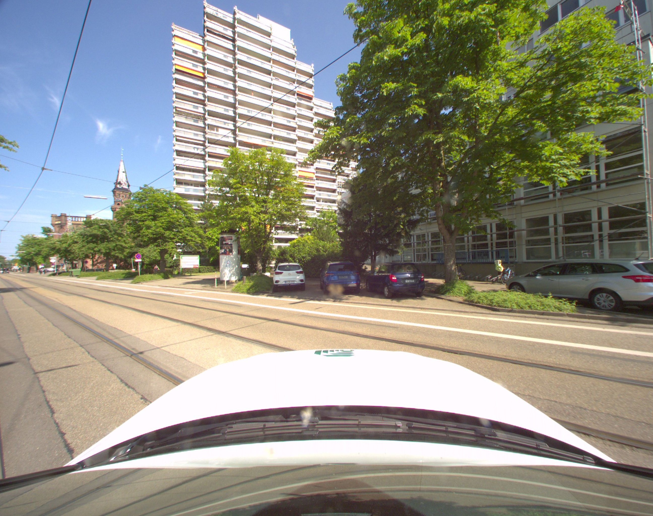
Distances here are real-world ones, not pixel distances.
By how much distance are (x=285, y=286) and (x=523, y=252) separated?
1560cm

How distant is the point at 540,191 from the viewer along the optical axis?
15.7 metres

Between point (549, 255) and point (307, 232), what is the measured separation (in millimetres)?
43592

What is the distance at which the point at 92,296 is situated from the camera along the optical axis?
1301cm

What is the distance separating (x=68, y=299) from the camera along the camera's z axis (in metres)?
11.5

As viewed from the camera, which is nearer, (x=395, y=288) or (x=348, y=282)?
(x=395, y=288)

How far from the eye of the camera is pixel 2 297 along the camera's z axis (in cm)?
1349

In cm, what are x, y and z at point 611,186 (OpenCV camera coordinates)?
(1483, -366, 1292)

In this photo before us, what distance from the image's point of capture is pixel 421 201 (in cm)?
1427

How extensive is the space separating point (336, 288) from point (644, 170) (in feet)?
49.4

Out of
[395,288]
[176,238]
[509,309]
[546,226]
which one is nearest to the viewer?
[509,309]

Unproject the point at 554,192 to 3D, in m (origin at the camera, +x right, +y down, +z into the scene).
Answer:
(13.26, -3.76, 14.50)

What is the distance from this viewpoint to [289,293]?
41.2 feet

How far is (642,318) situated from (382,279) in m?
7.06

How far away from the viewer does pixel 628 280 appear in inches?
252

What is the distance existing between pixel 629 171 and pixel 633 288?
1080cm

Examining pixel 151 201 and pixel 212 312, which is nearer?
pixel 212 312

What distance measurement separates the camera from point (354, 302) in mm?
9550

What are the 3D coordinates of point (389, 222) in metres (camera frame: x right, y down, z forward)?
(3.73, -2.13, 15.56)

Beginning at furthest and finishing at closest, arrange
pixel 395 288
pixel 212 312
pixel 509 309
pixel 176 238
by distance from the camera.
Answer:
pixel 176 238 > pixel 395 288 > pixel 212 312 > pixel 509 309

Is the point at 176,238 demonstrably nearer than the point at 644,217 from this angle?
No

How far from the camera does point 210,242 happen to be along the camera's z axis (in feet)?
126

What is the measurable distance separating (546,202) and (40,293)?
3161 centimetres
